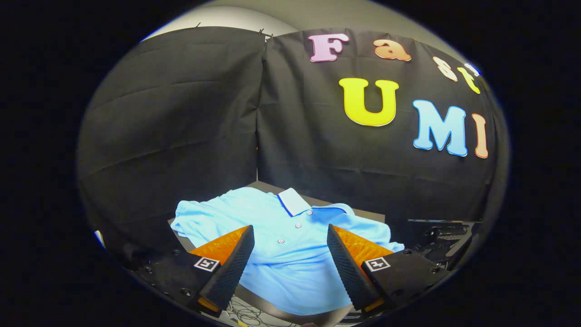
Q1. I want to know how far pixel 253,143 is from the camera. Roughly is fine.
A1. approx. 81 centimetres

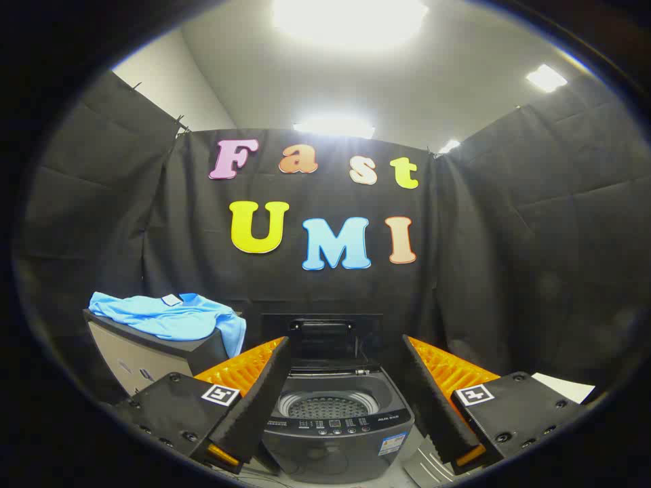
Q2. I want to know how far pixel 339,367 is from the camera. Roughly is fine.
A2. approx. 55 centimetres

